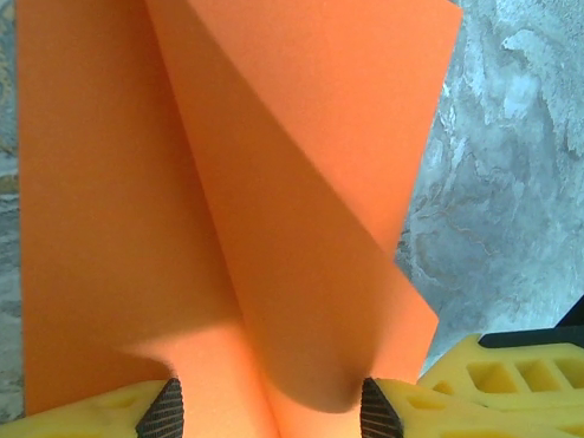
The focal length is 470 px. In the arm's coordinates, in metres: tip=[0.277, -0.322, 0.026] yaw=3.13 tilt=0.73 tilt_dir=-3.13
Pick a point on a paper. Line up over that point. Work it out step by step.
Paper: at (270, 182)
Where the gripper would land: (234, 374)
Error right in the picture: about 0.009 m
Error up in the picture: about 0.043 m
Picture right, in the arm's axes = (cos(yaw), sin(yaw)) = (cos(3.13), sin(3.13)) = (-1.000, 0.012)
Picture up, in the arm's axes = (-sin(yaw), cos(yaw)) = (-0.012, -1.000)
Move = error right * picture right + error up * picture up = 0.009 * (-1.000, 0.012) + 0.043 * (-0.012, -1.000) = (-0.010, -0.043) m
New position = tip + move = (0.277, -0.322) + (-0.010, -0.043) = (0.267, -0.365) m
Distance to move = sqrt((-0.010)^2 + (-0.043)^2) = 0.044 m
Lined up already (within 0.02 m)? 0.044 >= 0.02, so no
